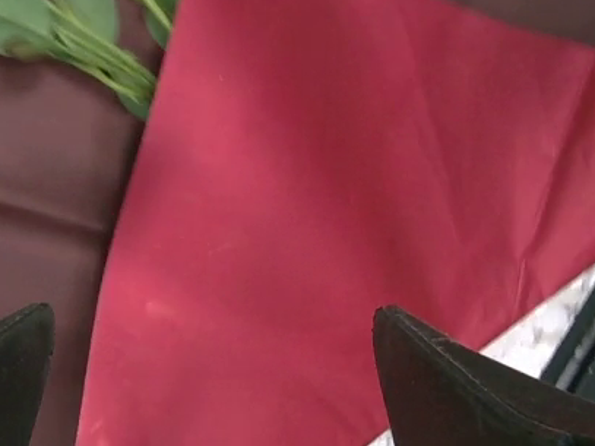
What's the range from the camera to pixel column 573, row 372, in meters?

0.432 m

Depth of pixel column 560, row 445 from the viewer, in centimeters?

6.8 cm

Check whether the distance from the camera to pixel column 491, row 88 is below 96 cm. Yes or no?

yes

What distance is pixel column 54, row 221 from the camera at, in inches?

11.3 in

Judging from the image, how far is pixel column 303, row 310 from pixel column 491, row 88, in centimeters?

19.3 cm

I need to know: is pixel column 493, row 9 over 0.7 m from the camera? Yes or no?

no

